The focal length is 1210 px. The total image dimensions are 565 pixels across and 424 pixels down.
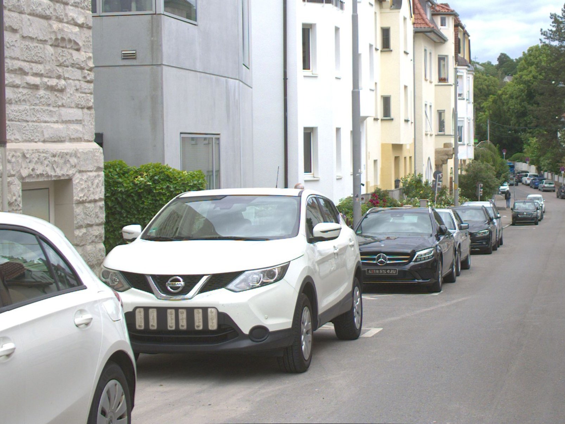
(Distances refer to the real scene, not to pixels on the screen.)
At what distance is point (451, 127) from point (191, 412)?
66316mm

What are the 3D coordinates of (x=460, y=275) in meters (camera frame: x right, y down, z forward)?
(3.35, 1.17, 22.70)

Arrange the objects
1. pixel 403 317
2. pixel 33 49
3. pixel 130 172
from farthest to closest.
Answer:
pixel 130 172
pixel 403 317
pixel 33 49

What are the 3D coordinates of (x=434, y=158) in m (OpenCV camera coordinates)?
(8.75, -3.06, 69.32)

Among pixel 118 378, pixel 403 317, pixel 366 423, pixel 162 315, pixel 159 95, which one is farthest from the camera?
pixel 159 95

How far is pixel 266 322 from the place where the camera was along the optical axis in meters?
9.55

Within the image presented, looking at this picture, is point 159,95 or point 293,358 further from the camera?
point 159,95

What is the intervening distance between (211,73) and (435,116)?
152ft

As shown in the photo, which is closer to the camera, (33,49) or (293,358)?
(293,358)

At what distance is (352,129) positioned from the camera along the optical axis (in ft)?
129

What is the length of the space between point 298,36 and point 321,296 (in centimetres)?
2620

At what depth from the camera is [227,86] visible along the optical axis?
1022 inches

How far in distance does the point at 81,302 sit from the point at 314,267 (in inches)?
178

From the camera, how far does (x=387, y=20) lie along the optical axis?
181 ft

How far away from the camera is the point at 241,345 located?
954 cm

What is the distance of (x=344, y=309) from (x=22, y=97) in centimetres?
475

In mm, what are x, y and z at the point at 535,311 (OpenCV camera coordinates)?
(3490, 1356, 16617)

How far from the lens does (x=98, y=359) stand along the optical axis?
5.78 metres

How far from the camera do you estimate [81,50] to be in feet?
49.7

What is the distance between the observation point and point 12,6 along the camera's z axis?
13267mm

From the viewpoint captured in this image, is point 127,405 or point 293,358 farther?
point 293,358

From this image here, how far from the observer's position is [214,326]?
31.1ft

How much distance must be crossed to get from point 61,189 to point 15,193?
1845 millimetres
